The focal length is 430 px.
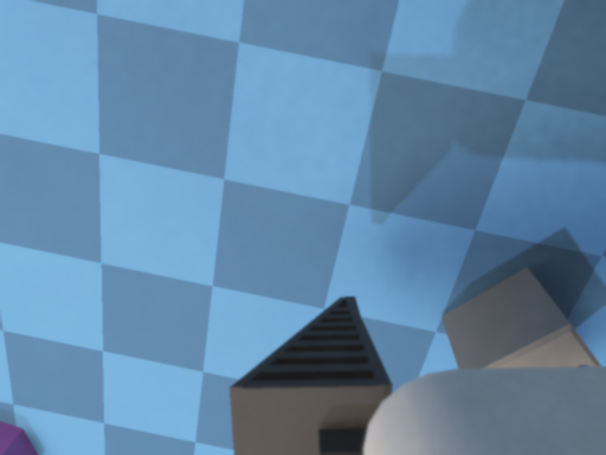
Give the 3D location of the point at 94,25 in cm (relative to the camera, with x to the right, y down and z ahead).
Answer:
(-6.5, -6.2, 13.4)

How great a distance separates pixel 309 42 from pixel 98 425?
0.646 feet

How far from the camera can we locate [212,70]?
0.448ft

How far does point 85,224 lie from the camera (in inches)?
6.43

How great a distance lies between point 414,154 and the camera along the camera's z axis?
0.142m

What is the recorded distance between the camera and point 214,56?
0.442 ft

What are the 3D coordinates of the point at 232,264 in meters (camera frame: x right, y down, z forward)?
(-0.027, 0.014, 0.165)

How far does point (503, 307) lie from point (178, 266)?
11.8cm

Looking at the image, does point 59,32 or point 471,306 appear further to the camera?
point 471,306

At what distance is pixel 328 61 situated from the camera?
0.434 feet

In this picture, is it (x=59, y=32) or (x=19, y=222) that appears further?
(x=19, y=222)

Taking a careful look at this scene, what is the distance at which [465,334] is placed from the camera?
0.486ft

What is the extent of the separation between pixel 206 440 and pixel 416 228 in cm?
14.2

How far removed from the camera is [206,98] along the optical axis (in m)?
0.140

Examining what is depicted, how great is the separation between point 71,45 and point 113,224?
0.062 meters

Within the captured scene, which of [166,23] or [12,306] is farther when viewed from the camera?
[12,306]

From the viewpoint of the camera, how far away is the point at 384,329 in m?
0.171
